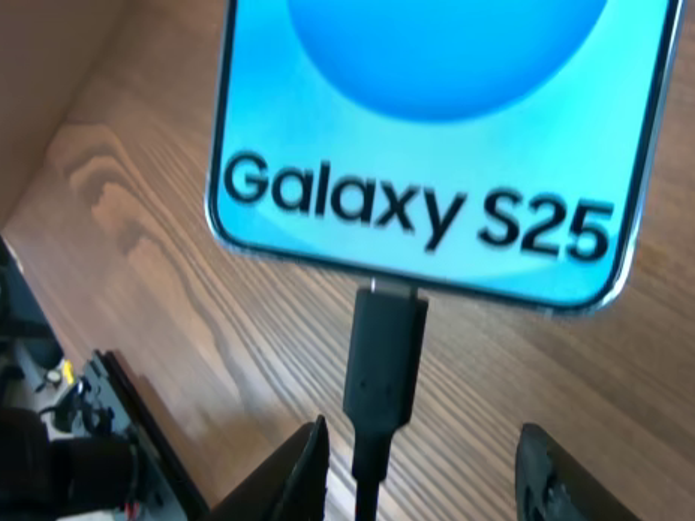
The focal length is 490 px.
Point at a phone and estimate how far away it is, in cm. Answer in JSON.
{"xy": [432, 154], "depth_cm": 7.3}
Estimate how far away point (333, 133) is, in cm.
7.6
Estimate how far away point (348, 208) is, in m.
0.076
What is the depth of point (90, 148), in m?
0.655
